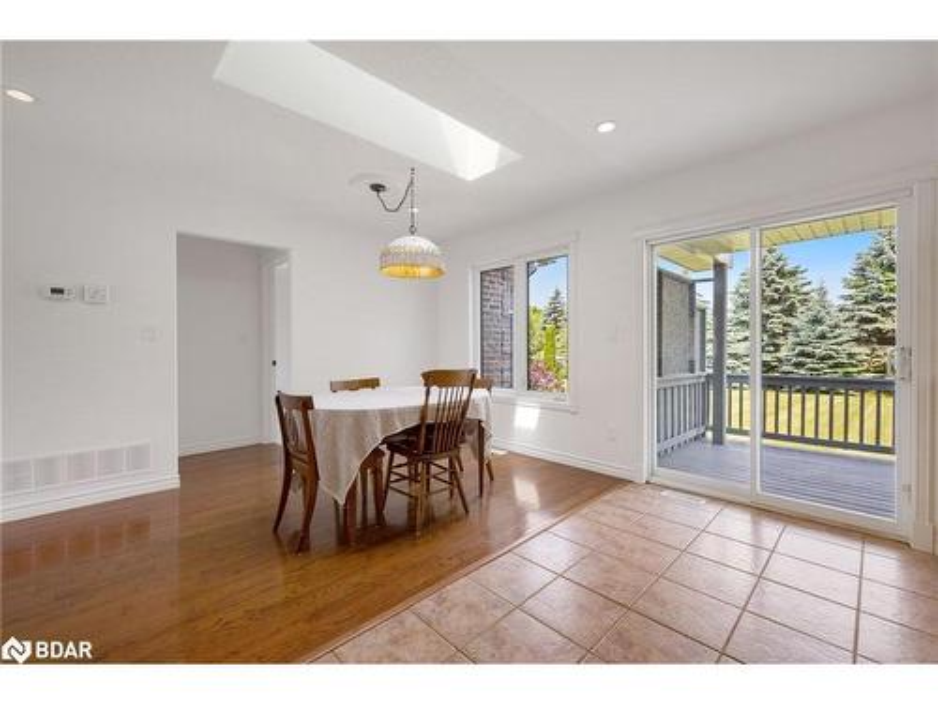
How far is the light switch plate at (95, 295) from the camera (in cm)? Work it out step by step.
Edges: (80, 294), (109, 294)
True size ≈ 20.1 cm
Size in the image = 109 - 80 = 29 px
Focal length ≈ 410 px
Distance = focal length × true size / size in the image = 410 × 20.1 / 29 = 284.2 cm
